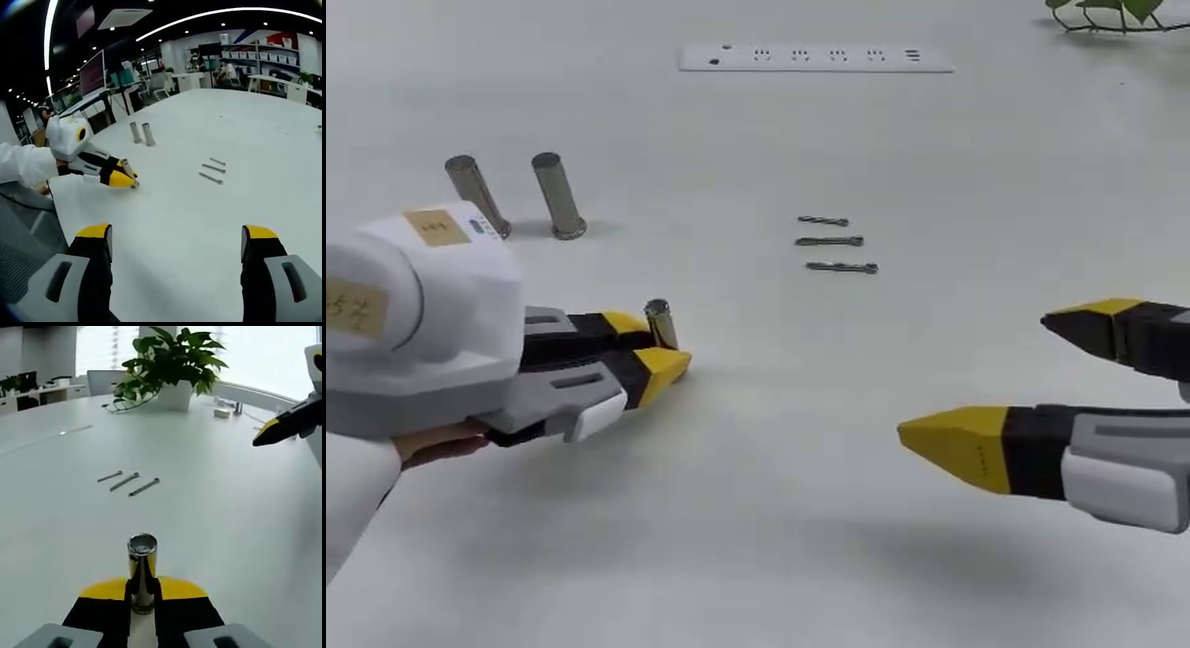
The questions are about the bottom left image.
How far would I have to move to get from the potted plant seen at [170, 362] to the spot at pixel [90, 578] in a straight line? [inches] 30.2 inches.
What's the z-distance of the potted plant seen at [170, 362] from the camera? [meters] 0.669 meters.
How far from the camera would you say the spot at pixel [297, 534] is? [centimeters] 19.7 centimeters.
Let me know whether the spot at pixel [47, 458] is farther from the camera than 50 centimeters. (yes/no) No.
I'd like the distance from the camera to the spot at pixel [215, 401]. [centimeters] 128.8 centimeters.
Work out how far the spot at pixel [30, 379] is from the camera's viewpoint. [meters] 2.550 meters.
